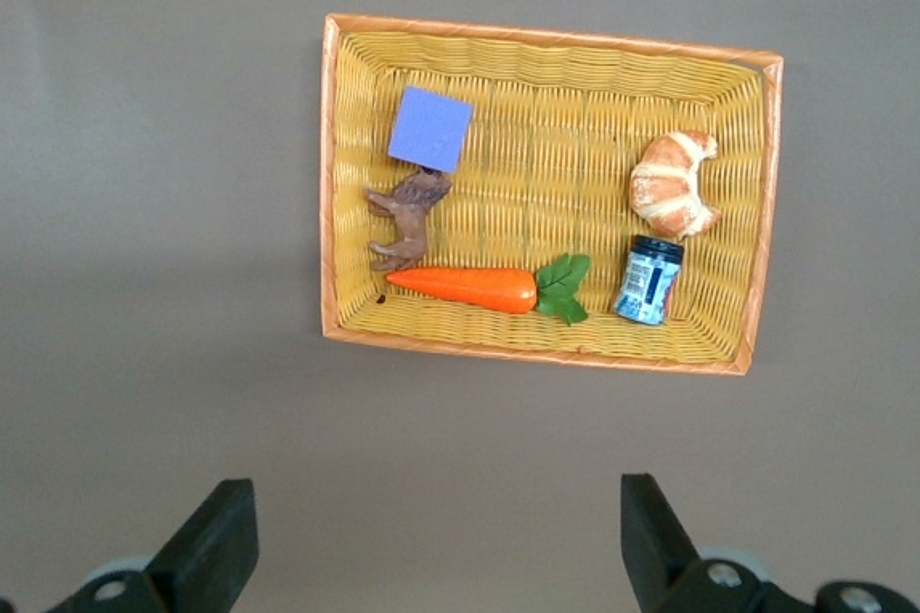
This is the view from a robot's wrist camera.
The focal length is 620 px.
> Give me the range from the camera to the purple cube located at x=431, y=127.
53.1 cm
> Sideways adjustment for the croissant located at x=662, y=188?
Right 17.6 cm
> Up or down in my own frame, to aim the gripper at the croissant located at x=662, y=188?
Up
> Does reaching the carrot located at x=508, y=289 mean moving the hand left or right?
Right
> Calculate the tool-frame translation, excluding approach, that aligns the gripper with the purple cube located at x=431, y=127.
Left 2.9 cm / up 12.9 cm
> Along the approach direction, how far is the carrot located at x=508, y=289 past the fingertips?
42.3 cm
